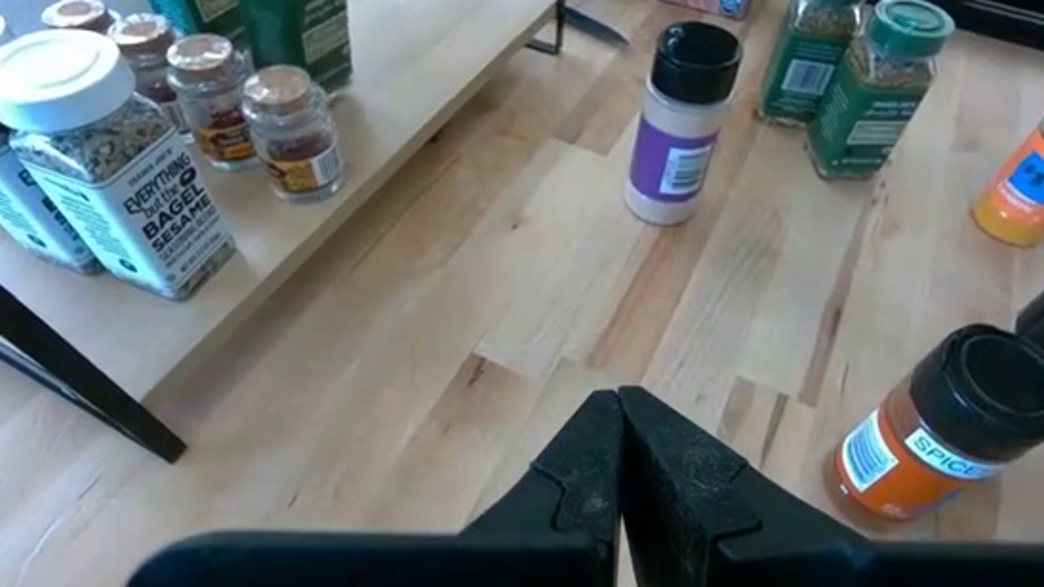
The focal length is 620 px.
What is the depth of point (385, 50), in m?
0.416
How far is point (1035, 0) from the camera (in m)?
0.577
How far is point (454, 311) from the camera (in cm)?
34.6
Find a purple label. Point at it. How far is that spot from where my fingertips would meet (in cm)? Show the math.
Where the fingertips would meet: at (609, 418), depth ≈ 11.0 cm
Purple label: at (671, 162), depth ≈ 35.4 cm
Forward = object depth - fingertip depth = 35.4 - 11.0 = 24.4 cm
Right of the fingertips ≈ 5.8 cm
Down from the fingertips ≈ -10.4 cm
Straight-line distance = sqrt(forward^2 + right^2 + down^2) = sqrt(24.4^2 + 5.8^2 + (-10.4)^2) = 27.2 cm
